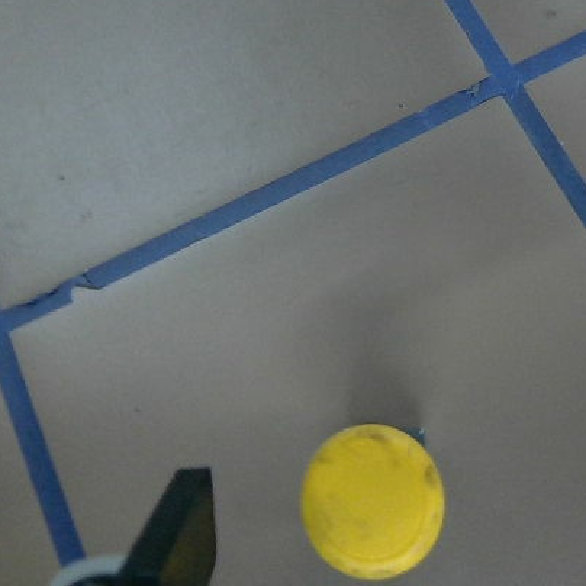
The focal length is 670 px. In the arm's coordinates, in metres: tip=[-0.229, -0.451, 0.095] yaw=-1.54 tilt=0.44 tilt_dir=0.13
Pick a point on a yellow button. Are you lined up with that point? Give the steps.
Yellow button: pixel (372, 502)
Spot straight below the gripper: (413, 481)
Gap right in the picture ≈ -0.011 m
Gap up in the picture ≈ -0.005 m
Picture right, in the arm's axes = (cos(yaw), sin(yaw)) = (cos(-1.54), sin(-1.54)) = (0.031, -1.000)
Picture up, in the arm's axes = (-sin(yaw), cos(yaw)) = (1.000, 0.031)
Move = gap right · picture right + gap up · picture up = -0.011 · (0.031, -1.000) + (-0.005) · (1.000, 0.031) = (-0.005, 0.011) m
New position = tip + move = (-0.229, -0.451) + (-0.005, 0.011) = (-0.234, -0.440) m
Distance to move = √((-0.005)² + 0.011²) = 0.012 m
Lined up (within 0.02 m)? 0.012 < 0.02, so yes
